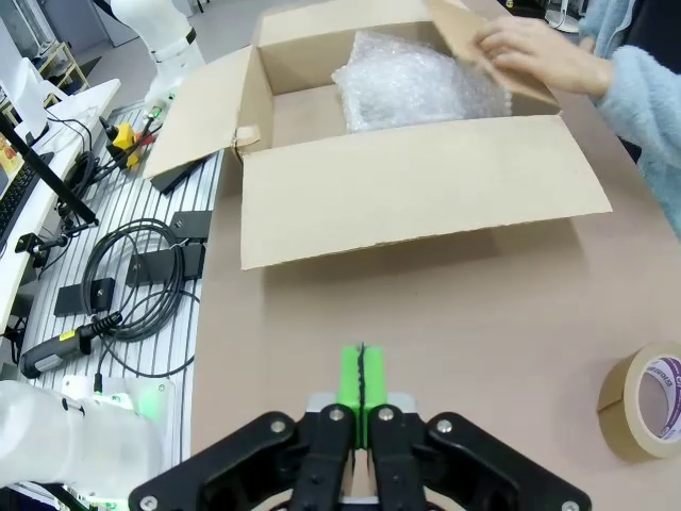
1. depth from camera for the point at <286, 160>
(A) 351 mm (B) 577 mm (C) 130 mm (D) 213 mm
A
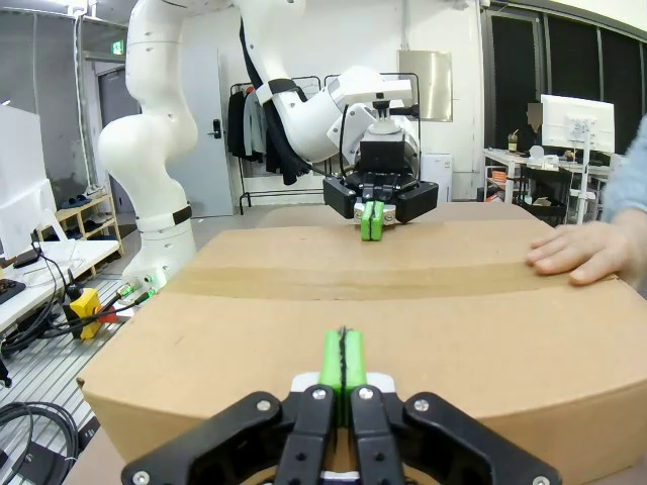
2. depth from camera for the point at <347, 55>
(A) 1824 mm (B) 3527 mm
B
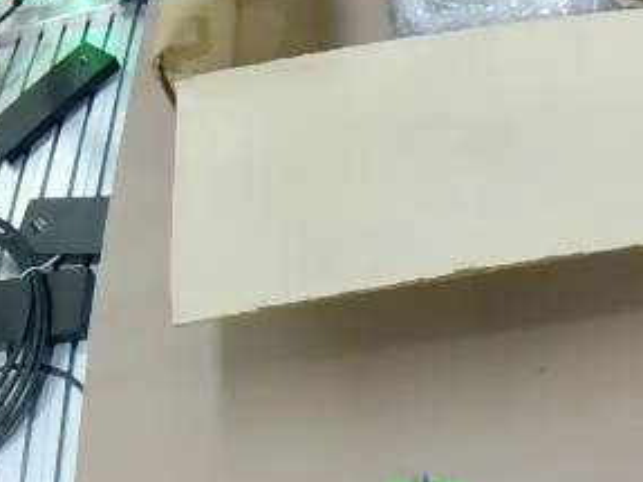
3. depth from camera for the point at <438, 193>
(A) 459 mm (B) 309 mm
B
